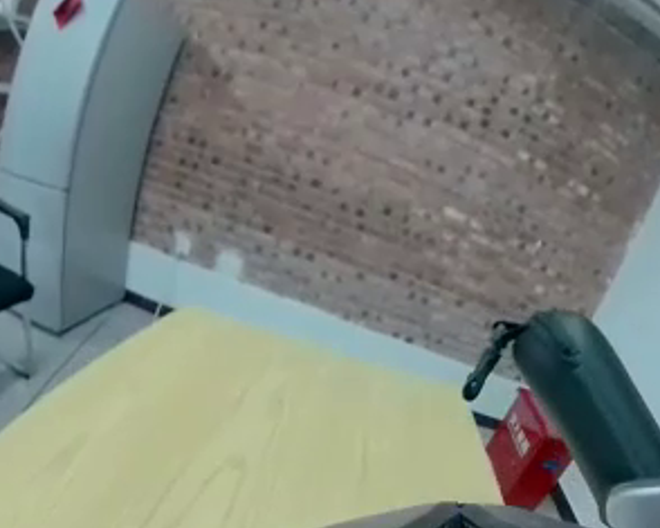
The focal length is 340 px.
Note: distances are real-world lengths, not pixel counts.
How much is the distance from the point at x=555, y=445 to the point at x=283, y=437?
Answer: 105.9 cm
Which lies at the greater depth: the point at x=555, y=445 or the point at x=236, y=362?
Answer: The point at x=555, y=445
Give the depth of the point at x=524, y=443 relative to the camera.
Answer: 101.7 cm
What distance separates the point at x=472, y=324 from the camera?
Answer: 170.8 cm
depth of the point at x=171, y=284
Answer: 203.5 cm
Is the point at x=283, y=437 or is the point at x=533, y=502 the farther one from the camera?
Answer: The point at x=533, y=502
